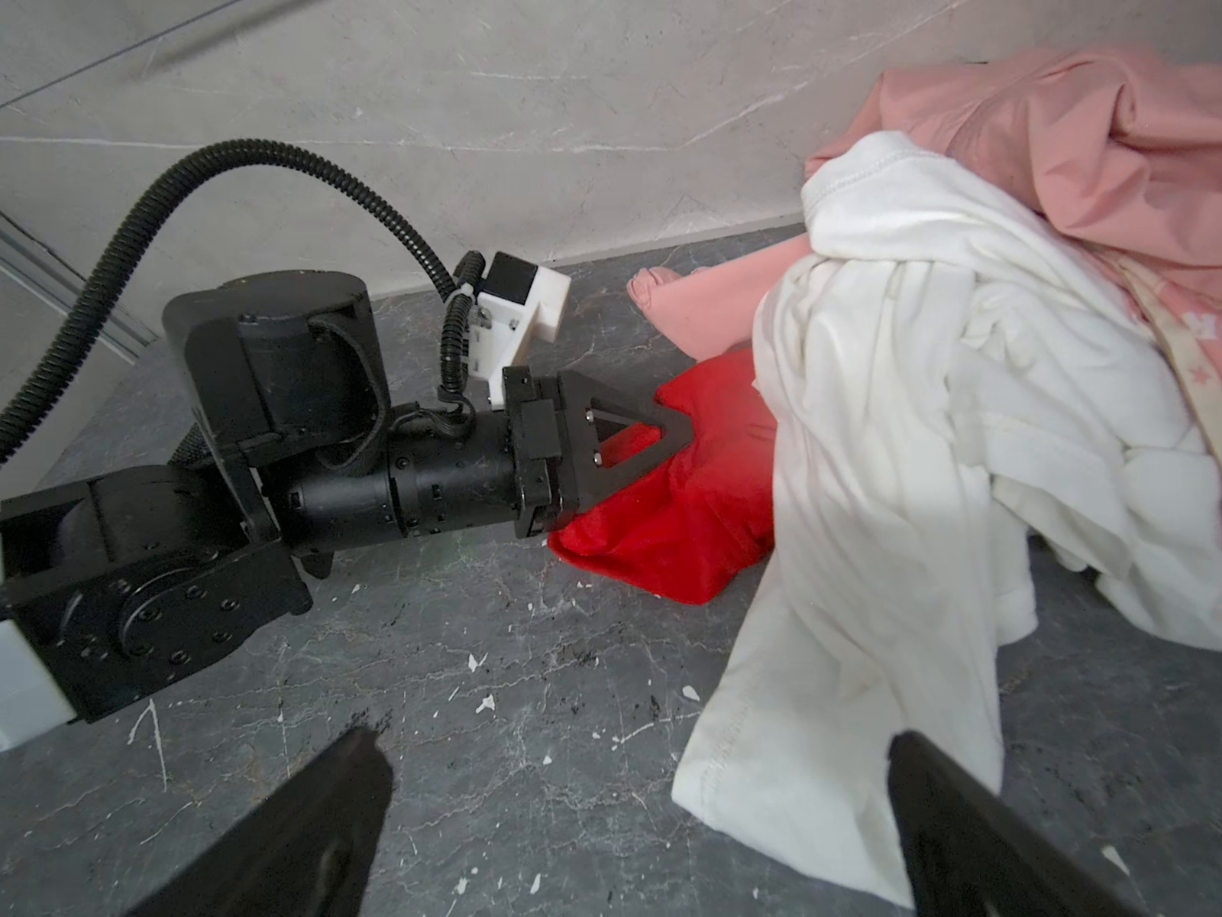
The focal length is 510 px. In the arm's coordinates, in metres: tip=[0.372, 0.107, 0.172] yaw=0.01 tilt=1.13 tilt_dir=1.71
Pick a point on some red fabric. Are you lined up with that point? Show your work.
Red fabric: pixel (675, 533)
Going straight down, the gripper lands at: (730, 813)
Offset right in the image ≈ -0.015 m
Offset up in the image ≈ 0.119 m
Image right, in the arm's axes = (cos(yaw), sin(yaw)) = (cos(0.01), sin(0.01)) = (1.000, 0.010)
Image up, in the arm's axes = (-sin(yaw), cos(yaw)) = (-0.010, 1.000)
Move = offset right · image right + offset up · image up = -0.015 · (1.000, 0.010) + 0.119 · (-0.010, 1.000) = (-0.016, 0.119) m
Target = tip + move = (0.372, 0.107) + (-0.016, 0.119) = (0.356, 0.226) m
Distance to move = √((-0.016)² + 0.119²) = 0.120 m
Lined up (within 0.02 m)? 0.120 ≥ 0.02, so no
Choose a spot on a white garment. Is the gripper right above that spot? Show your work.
White garment: pixel (975, 403)
Going straight down, the gripper lands at: (730, 813)
Offset right in the image ≈ 0.109 m
Offset up in the image ≈ 0.104 m
Image right, in the arm's axes = (cos(yaw), sin(yaw)) = (cos(0.01), sin(0.01)) = (1.000, 0.010)
Image up, in the arm's axes = (-sin(yaw), cos(yaw)) = (-0.010, 1.000)
Move = offset right · image right + offset up · image up = 0.109 · (1.000, 0.010) + 0.104 · (-0.010, 1.000) = (0.108, 0.105) m
Target = tip + move = (0.372, 0.107) + (0.108, 0.105) = (0.480, 0.212) m
Distance to move = √(0.108² + 0.105²) = 0.151 m
Lined up (within 0.02 m)? 0.151 ≥ 0.02, so no
